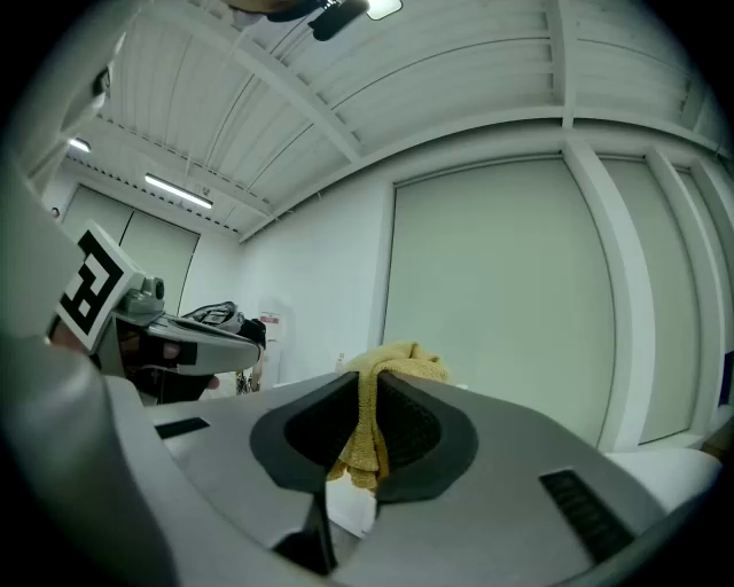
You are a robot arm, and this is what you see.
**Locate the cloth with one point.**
(x=374, y=427)

